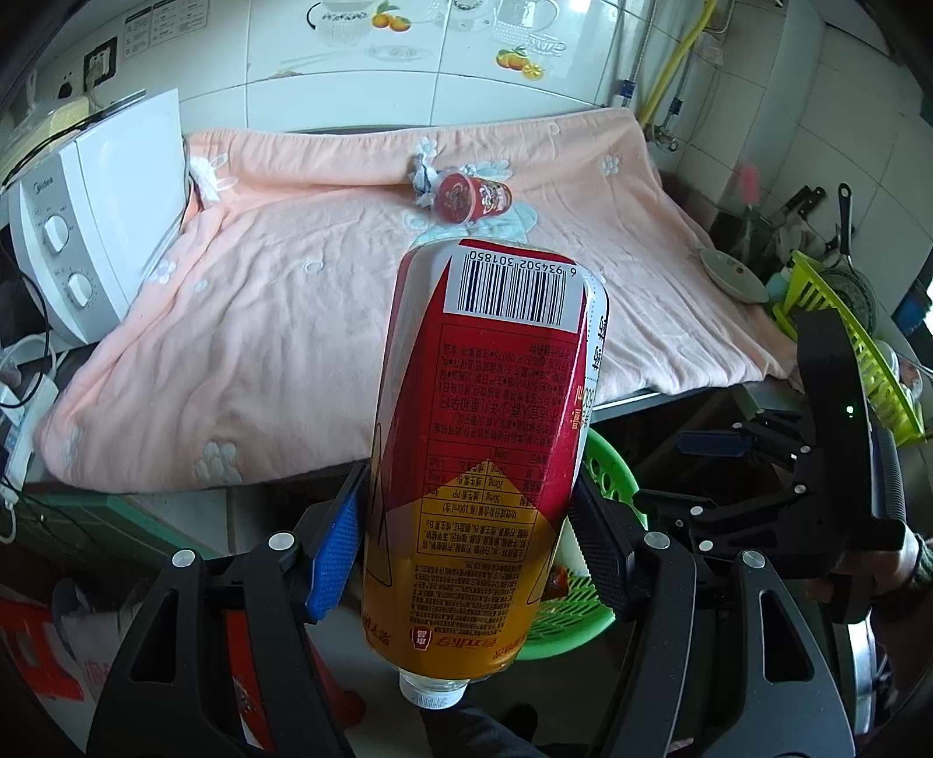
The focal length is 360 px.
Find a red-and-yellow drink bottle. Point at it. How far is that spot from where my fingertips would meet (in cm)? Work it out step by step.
Where the fingertips would meet: at (468, 470), depth ≈ 13.1 cm
Red-and-yellow drink bottle: at (483, 442), depth ≈ 9.2 cm
Ahead = object depth - fingertip depth = 9.2 - 13.1 = -3.9 cm
Right of the fingertips ≈ 0.4 cm
Down from the fingertips ≈ -1.8 cm
Straight-line distance = √(ahead² + right² + down²) = √((-3.9)² + 0.4² + (-1.8)²) = 4.3 cm
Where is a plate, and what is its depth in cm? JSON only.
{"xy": [731, 273], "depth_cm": 61.4}
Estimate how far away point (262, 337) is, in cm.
30.9
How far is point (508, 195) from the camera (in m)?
0.52
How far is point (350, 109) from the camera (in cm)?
45.9
